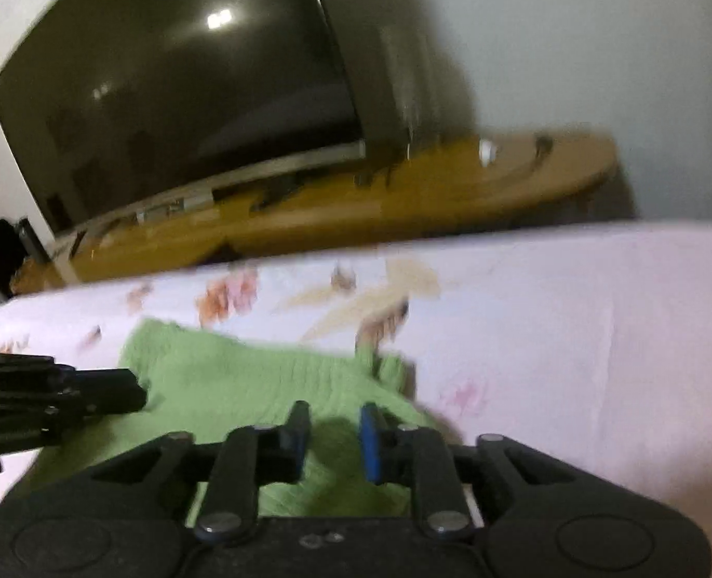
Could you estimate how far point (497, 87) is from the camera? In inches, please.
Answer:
Looks like 31.7 in.
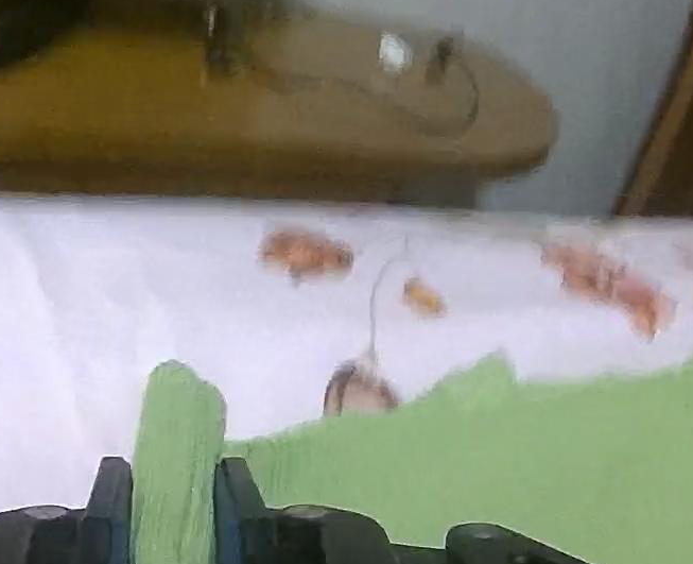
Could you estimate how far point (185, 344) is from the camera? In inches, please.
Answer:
Looks like 8.3 in.
